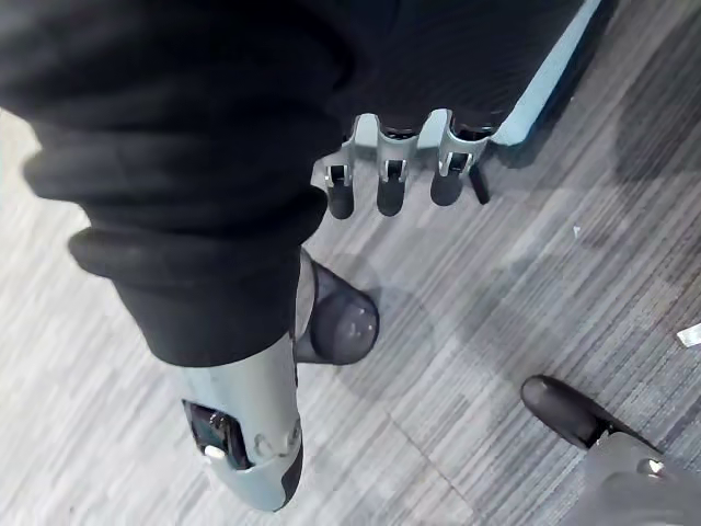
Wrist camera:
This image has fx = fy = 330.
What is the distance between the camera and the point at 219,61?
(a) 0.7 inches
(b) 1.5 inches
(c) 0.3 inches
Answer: (b)
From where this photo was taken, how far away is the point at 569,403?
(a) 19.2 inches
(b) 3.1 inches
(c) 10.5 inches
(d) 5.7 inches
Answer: (a)
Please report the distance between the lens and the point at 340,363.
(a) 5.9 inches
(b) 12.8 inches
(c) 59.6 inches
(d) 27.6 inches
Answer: (d)
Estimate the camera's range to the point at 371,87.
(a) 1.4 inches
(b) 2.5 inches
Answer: (b)
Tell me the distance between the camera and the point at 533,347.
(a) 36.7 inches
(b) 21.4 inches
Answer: (b)
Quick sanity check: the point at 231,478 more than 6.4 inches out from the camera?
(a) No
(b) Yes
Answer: (a)
